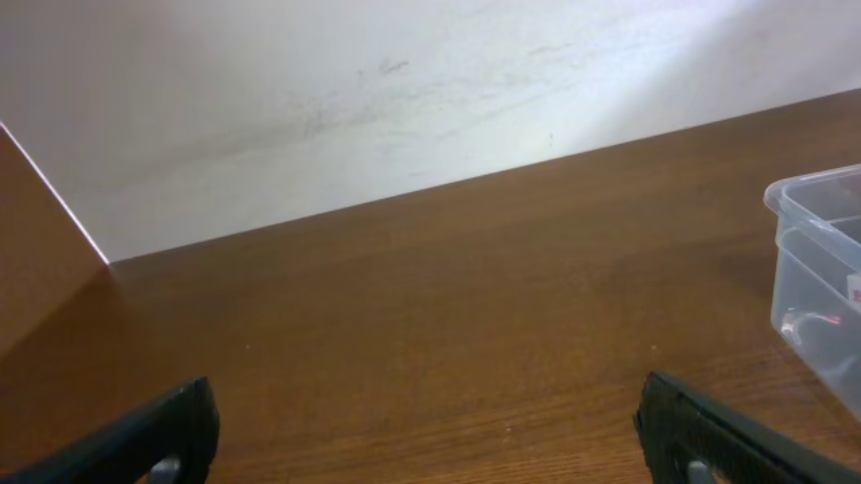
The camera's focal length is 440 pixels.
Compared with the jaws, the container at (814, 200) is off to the right.
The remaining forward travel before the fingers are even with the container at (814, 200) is 171 mm.
